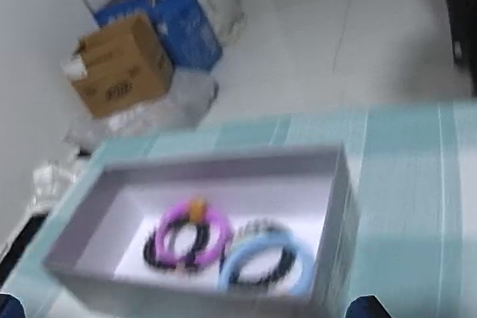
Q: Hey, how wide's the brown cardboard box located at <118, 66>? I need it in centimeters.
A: 28.4
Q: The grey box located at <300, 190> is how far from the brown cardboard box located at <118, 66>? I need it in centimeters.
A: 98.2
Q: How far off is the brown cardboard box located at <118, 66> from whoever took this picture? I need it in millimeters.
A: 1132
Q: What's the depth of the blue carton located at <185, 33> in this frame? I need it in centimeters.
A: 132.2
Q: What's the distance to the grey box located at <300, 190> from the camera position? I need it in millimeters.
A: 249
